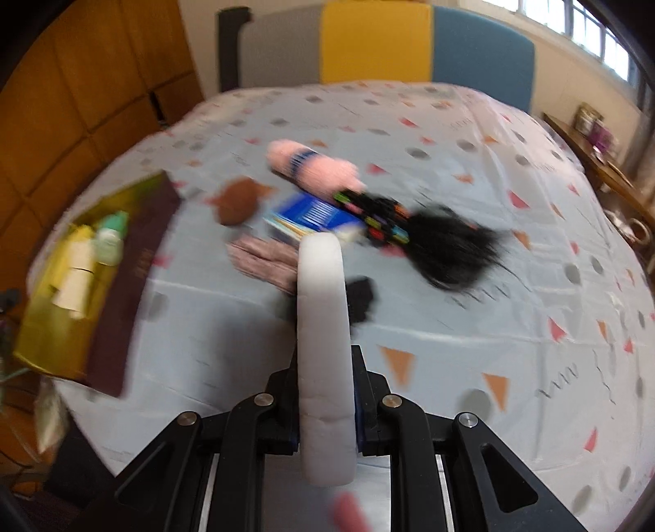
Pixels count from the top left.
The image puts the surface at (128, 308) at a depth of 18.3 cm.
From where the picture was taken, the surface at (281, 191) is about 28.0 cm away.
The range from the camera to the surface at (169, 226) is 26.5 cm.
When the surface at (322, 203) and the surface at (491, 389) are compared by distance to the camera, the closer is the surface at (491, 389).
